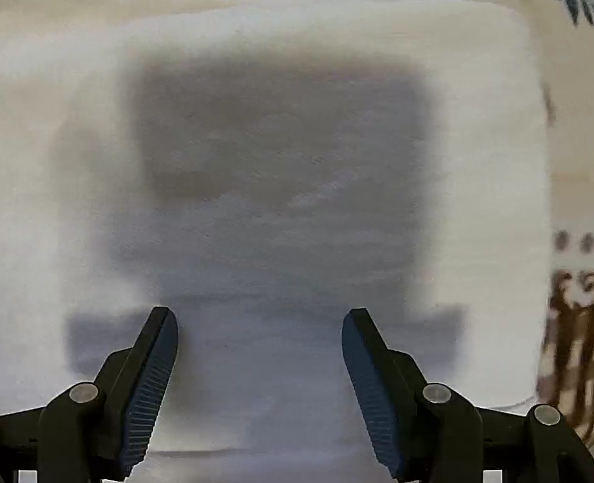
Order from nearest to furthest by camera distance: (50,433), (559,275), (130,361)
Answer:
(50,433), (130,361), (559,275)

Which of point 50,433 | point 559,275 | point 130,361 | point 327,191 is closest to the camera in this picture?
point 50,433

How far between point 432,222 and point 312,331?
50 millimetres

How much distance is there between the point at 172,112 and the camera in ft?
0.318

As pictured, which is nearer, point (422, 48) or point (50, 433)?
point (50, 433)

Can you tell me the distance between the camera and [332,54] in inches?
3.81

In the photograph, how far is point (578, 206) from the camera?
0.157 meters

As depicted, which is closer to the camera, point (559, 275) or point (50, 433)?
point (50, 433)

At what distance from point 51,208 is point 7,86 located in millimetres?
41

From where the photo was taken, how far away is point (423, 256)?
0.119m

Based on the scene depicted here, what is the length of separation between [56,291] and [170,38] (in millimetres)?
82

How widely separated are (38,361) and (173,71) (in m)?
0.100

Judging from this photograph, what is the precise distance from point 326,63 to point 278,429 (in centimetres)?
11.3

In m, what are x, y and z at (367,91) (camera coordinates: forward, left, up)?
(0.102, -0.020, 0.041)

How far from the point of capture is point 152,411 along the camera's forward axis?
0.087 m

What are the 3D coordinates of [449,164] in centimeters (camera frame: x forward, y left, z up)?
(11.3, -4.8, 2.3)

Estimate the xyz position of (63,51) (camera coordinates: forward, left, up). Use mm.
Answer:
(89, 67, 55)

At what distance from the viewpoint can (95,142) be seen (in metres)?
0.096

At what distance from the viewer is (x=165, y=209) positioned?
10.5cm

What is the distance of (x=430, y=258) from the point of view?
11.9 centimetres

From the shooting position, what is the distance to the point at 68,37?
0.295 ft

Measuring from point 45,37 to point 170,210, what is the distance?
0.069m

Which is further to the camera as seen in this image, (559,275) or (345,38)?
(559,275)
